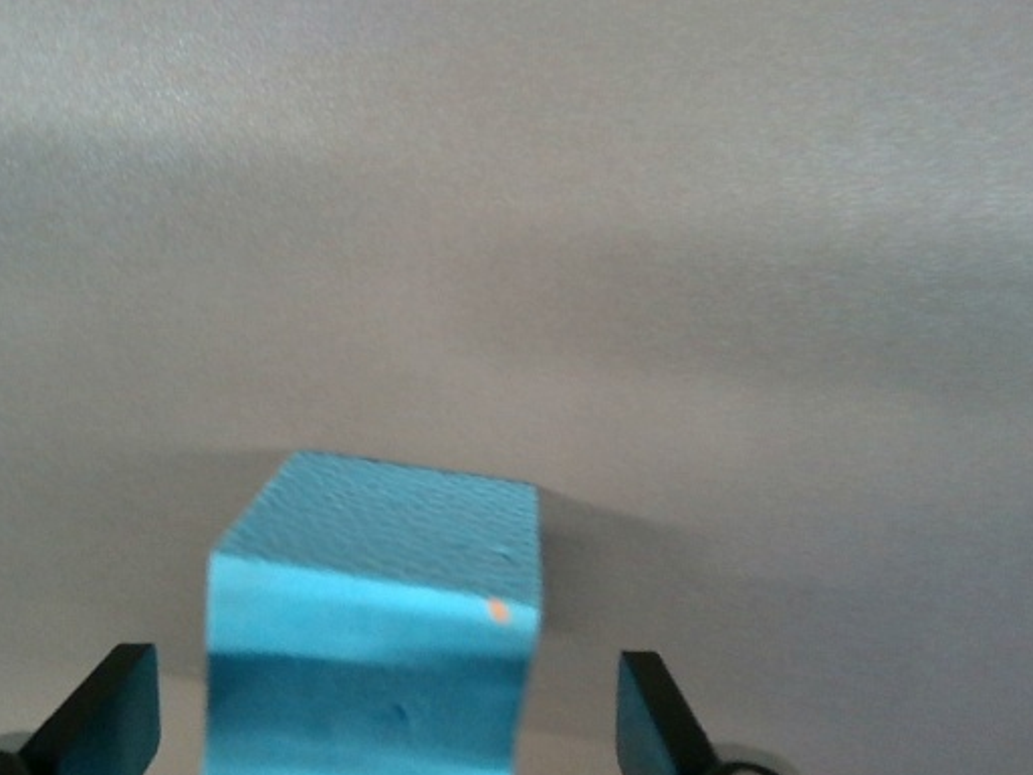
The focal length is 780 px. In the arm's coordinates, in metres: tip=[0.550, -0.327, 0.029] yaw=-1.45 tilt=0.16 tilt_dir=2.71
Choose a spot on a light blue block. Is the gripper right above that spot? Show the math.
Light blue block: at (376, 606)
Where the gripper would land: (389, 689)
Offset right in the picture ≈ 0.003 m
Offset up in the picture ≈ 0.031 m
Picture right, in the arm's axes = (cos(yaw), sin(yaw)) = (cos(-1.45), sin(-1.45)) = (0.121, -0.993)
Picture up, in the arm's axes = (-sin(yaw), cos(yaw)) = (0.993, 0.121)
Move = offset right × picture right + offset up × picture up = 0.003 × (0.121, -0.993) + 0.031 × (0.993, 0.121) = (0.031, 0.001) m
Target = tip + move = (0.550, -0.327) + (0.031, 0.001) = (0.581, -0.326) m
Length of the move = √(0.031² + 0.001²) = 0.031 m
Lined up (within 0.02 m)? 0.031 ≥ 0.02, so no
